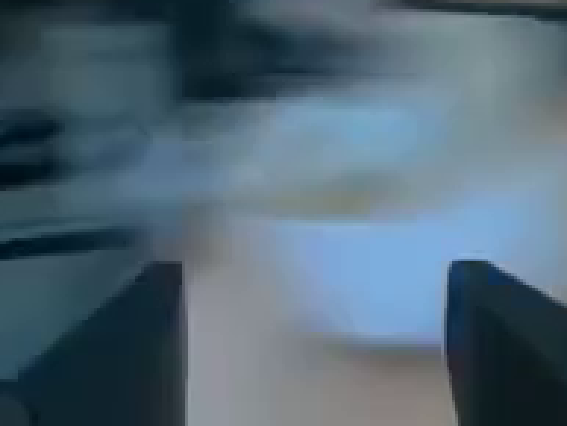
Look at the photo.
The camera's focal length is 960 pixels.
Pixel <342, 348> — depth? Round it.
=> Maybe 44 cm.
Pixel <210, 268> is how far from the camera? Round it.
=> Close to 52 cm.
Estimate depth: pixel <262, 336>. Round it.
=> 47 cm.
